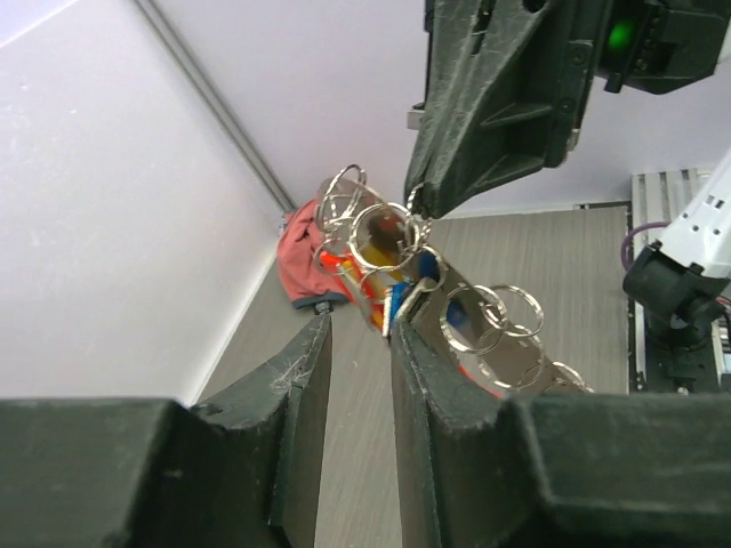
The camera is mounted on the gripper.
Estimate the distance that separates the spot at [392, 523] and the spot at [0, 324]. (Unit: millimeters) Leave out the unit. 584
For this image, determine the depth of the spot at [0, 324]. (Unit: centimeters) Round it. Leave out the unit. 60
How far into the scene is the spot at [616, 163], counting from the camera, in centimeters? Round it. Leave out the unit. 74
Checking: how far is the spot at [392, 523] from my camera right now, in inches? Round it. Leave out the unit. 22
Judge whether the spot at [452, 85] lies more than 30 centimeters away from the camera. Nope.
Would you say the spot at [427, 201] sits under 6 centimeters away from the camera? Nope.
